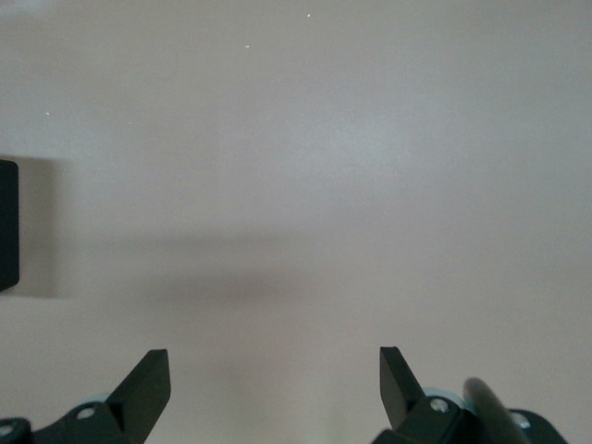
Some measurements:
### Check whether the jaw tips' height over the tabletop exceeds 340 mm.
yes

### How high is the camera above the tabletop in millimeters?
around 627 mm

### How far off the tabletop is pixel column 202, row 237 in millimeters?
around 0 mm

